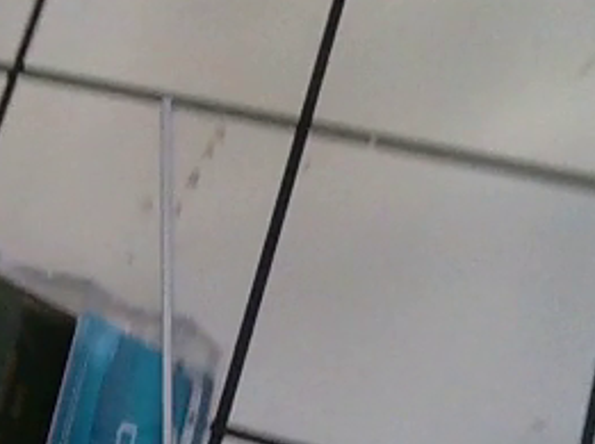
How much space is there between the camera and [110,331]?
0.23 meters

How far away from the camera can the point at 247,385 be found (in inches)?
10.45

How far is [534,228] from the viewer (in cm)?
28.2

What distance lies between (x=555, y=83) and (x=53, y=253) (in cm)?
16.4

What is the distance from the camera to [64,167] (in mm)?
291

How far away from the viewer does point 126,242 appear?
28.2cm

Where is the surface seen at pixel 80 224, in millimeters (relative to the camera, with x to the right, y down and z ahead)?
(-69, 1, 284)

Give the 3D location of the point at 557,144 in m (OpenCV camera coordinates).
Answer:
(0.077, -0.022, 0.291)

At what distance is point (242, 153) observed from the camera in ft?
0.96

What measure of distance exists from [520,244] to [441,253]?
0.02 m

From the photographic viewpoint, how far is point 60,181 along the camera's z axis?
0.29 meters

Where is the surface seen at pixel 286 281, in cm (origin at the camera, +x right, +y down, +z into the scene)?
(-0.4, 1.8, 27.7)

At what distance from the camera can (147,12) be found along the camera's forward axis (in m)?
0.31

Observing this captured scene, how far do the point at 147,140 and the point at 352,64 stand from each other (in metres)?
0.07

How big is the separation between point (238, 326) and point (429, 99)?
9.4cm

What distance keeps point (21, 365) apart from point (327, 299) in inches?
3.93

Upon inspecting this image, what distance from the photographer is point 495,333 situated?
271 mm

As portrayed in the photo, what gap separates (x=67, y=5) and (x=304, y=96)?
0.292 feet
